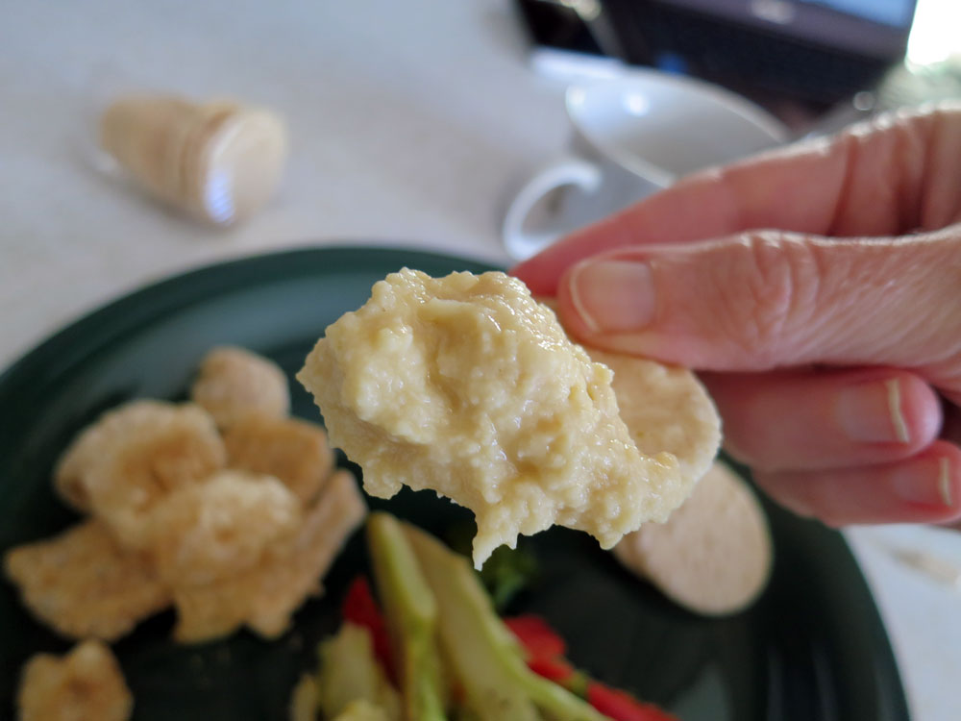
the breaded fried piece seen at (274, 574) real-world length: 60 mm.
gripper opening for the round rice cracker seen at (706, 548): 40 mm.
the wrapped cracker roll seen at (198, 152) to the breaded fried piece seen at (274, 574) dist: 127 mm.
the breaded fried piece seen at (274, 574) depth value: 235 mm.
